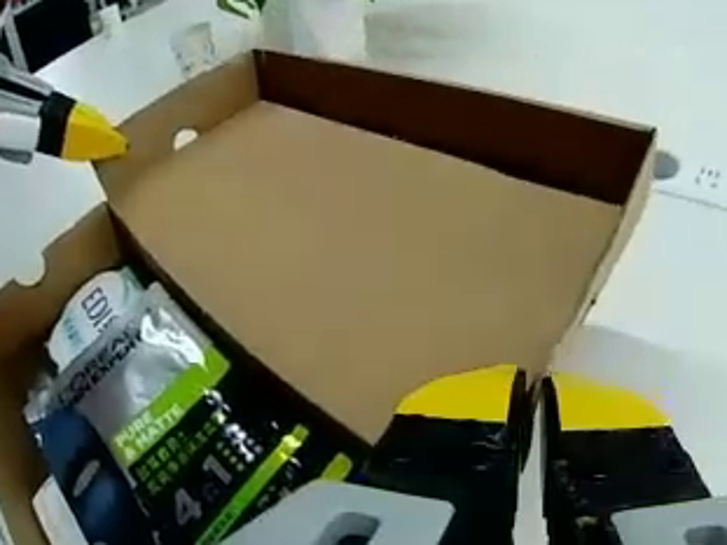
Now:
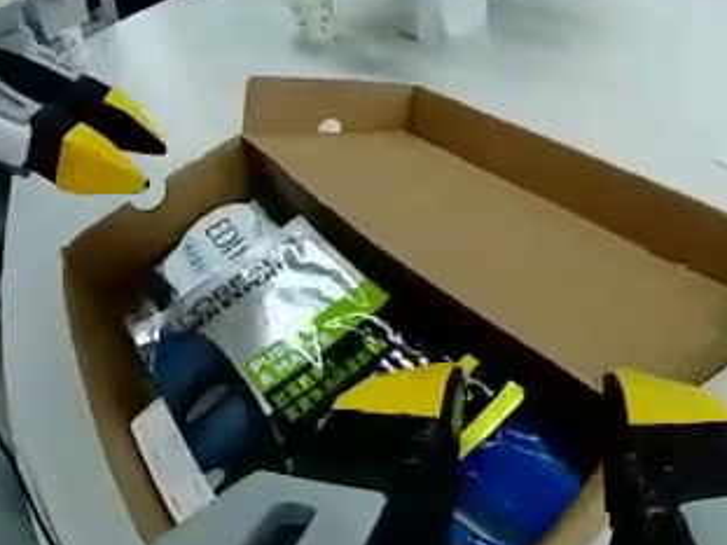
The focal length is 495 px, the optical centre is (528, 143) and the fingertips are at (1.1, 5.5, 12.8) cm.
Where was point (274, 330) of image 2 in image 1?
[134, 404]
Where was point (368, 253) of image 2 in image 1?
[205, 321]
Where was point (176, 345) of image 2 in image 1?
[58, 421]
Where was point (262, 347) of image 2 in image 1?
[125, 421]
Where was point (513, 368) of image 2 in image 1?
[334, 437]
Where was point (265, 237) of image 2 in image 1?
[129, 306]
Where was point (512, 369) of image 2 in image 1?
[334, 439]
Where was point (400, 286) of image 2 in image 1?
[235, 354]
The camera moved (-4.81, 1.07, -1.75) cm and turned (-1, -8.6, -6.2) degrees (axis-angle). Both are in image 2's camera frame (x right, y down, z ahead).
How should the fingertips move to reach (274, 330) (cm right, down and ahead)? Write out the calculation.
Same point in image 1: (134, 404)
Lens distortion: too large to triangulate
Depth ≈ 18.4 cm
Right of the camera ≈ -11.0 cm
Down from the camera ≈ 8.2 cm
Offset = (right, down, depth) - fingertips = (-11.0, 8.2, 18.4) - (1.1, 5.5, 12.8) = (-12.1, 2.7, 5.6) cm
Between the fingers? no
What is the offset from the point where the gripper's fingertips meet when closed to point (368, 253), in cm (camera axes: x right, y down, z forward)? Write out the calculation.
Same point in image 1: (205, 321)
Lens distortion: too large to triangulate
Depth ≈ 21.0 cm
Right of the camera ≈ -7.2 cm
Down from the camera ≈ 5.0 cm
Offset = (right, down, depth) - fingertips = (-7.2, 5.0, 21.0) - (1.1, 5.5, 12.8) = (-8.3, -0.5, 8.2) cm
Between the fingers? no
